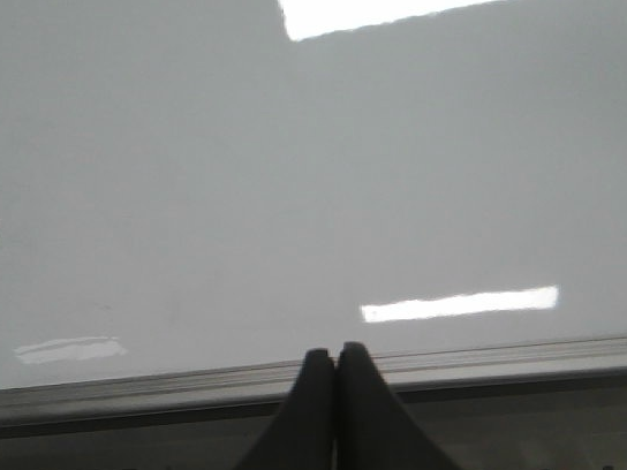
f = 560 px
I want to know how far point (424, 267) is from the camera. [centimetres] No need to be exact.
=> 31 centimetres
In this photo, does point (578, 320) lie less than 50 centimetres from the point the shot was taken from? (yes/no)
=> Yes
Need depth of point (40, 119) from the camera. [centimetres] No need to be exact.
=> 38 centimetres
